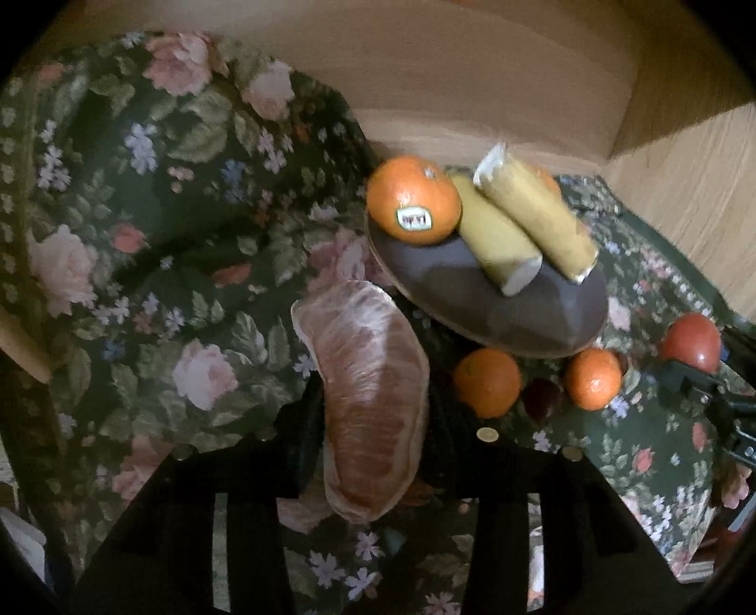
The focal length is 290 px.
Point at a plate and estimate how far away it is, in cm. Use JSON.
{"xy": [555, 319], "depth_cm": 16.3}
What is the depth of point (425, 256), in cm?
18.2
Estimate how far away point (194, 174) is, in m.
0.124
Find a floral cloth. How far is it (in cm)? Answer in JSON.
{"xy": [182, 182], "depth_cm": 12.1}
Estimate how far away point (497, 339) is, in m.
0.136
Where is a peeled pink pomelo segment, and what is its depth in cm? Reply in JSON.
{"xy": [368, 355], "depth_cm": 11.1}
